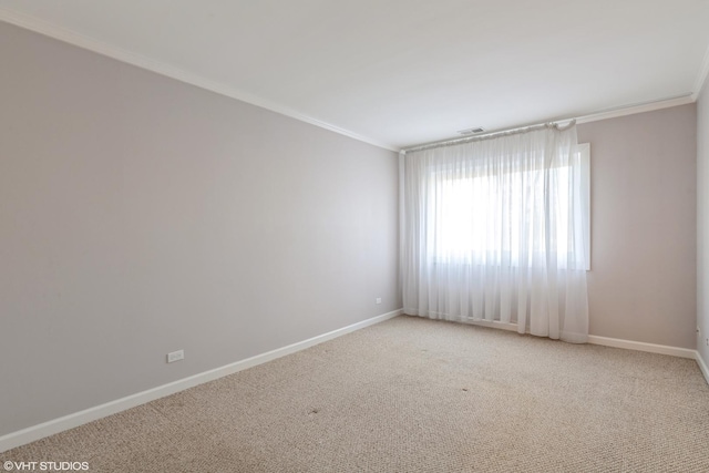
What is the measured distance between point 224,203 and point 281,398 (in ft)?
5.89

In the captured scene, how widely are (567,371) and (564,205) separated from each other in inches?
76.8

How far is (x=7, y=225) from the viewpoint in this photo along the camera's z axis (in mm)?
2270

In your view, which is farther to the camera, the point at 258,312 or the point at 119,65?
the point at 258,312

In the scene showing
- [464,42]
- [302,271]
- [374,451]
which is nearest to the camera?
[374,451]

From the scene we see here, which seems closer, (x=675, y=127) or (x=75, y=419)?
(x=75, y=419)

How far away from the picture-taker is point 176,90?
310 cm

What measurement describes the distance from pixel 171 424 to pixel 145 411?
346 mm

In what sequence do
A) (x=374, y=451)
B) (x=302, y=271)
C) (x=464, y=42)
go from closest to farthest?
(x=374, y=451) → (x=464, y=42) → (x=302, y=271)

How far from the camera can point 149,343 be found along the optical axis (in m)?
2.91

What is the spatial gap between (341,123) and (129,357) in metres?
3.28

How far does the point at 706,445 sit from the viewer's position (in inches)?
87.1

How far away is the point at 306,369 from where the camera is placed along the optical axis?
3543 mm

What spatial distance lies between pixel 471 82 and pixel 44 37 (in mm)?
3221

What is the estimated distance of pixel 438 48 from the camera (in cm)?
271

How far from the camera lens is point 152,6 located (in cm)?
221

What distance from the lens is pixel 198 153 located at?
324 centimetres

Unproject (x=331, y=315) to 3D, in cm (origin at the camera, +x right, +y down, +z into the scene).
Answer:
(-28, 98, 459)

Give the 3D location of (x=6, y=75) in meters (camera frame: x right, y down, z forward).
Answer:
(-2.15, -0.99, 2.27)

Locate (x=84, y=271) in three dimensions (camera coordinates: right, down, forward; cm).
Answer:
(-189, 25, 258)

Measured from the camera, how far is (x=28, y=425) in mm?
2324

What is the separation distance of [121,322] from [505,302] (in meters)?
4.26

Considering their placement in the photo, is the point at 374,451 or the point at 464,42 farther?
the point at 464,42
